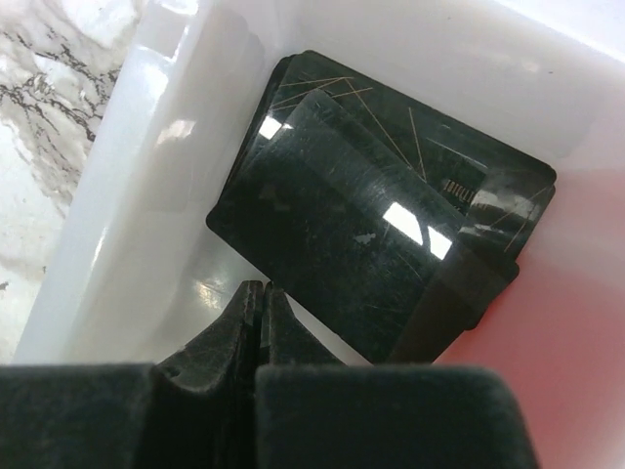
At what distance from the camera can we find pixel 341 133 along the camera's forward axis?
134 millimetres

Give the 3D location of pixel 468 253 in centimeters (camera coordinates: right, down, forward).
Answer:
(4.8, 0.6, 13.5)

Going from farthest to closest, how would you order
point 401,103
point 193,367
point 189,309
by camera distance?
point 189,309
point 401,103
point 193,367

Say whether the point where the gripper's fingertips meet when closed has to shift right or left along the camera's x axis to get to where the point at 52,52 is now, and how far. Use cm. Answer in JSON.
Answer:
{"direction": "left", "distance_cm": 7.5}

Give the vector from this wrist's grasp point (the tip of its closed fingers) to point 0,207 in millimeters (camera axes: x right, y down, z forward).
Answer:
(-100, -30, 0)

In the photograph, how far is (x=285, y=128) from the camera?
0.14 meters

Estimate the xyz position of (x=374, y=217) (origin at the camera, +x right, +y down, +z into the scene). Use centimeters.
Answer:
(1.9, -0.5, 13.5)

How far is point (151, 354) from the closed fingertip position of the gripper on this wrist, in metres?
0.05

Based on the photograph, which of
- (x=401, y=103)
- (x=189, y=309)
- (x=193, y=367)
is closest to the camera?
(x=193, y=367)

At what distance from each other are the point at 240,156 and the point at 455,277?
80 millimetres

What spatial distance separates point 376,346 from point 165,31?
0.364 feet

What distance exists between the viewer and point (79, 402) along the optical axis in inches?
1.20

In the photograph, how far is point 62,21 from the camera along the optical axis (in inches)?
5.51

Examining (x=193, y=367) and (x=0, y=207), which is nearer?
(x=193, y=367)

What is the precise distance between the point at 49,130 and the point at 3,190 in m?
0.03

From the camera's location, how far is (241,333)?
93 mm

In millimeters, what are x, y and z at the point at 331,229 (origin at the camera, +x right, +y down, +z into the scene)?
(6, -2, 137)

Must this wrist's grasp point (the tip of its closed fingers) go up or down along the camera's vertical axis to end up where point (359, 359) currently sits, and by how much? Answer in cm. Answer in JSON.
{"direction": "down", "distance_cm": 2.4}

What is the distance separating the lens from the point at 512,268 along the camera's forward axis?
0.446 ft

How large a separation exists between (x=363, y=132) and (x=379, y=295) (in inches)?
2.04

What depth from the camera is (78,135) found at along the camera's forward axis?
146mm

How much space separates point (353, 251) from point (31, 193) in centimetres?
11.9

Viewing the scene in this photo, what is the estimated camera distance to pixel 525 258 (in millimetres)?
139

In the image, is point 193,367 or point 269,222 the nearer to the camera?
point 193,367

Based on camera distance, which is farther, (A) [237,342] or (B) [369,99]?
(B) [369,99]

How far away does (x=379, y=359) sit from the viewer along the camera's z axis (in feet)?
0.47

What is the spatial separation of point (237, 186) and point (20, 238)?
8.7cm
